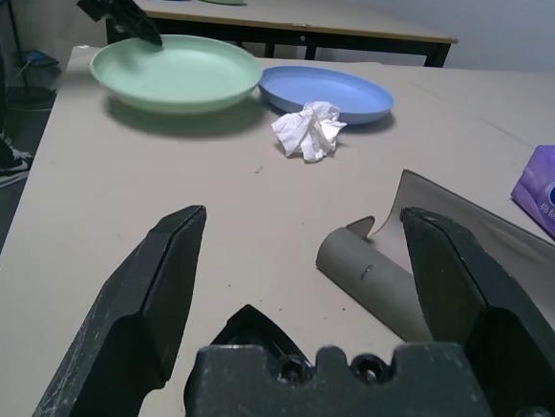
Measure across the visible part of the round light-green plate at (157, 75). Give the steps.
Real size ≈ 19.0 cm
Edge pixels: (93, 75), (260, 75)
Apparent size = 260 - 93 = 167 px
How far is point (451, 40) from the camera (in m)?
1.366
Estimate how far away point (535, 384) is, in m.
0.066
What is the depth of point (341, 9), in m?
1.626
